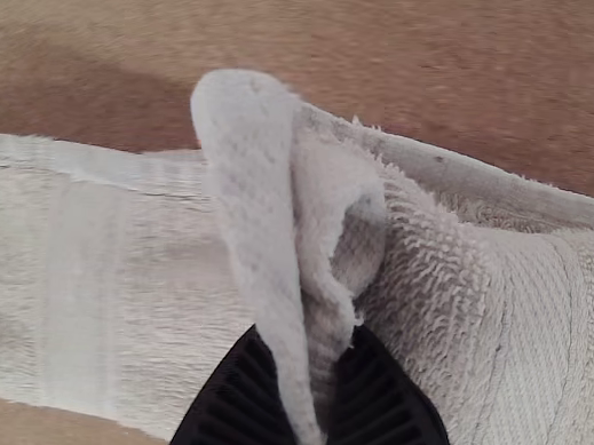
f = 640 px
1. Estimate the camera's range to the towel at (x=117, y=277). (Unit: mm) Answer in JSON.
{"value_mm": 176}
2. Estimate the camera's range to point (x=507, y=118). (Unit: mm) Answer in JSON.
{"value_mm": 190}
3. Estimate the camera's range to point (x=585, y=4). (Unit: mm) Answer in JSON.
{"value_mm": 187}
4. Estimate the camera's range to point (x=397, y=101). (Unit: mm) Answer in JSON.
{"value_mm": 192}
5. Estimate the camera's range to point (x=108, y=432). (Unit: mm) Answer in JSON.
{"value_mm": 202}
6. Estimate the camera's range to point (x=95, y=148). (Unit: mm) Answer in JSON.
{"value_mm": 182}
